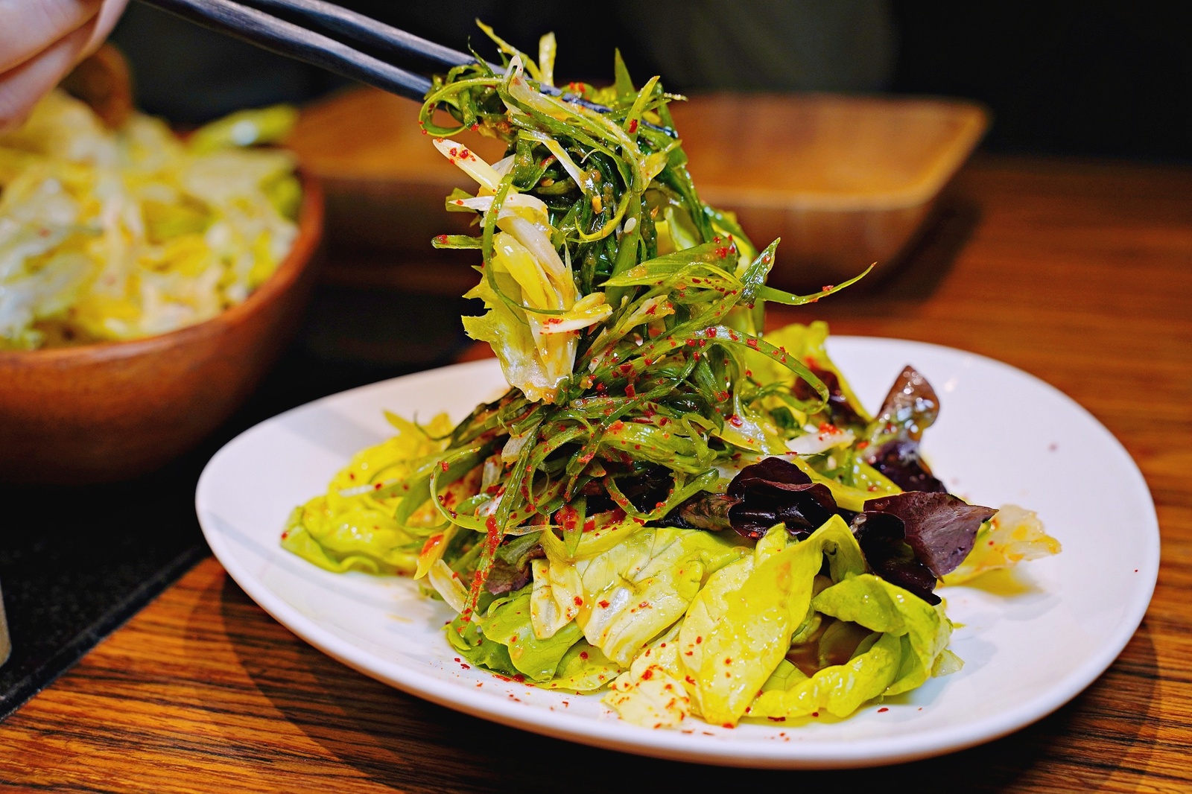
- What length does the pile of greens at pixel column 652, row 440 have? In mm, please. Roughly is fine.
- 174 mm
- Guess how far the purple lettuce leaf at pixel column 935, row 526 is from the lens. In mm, please. Roughly is fine.
- 314 mm
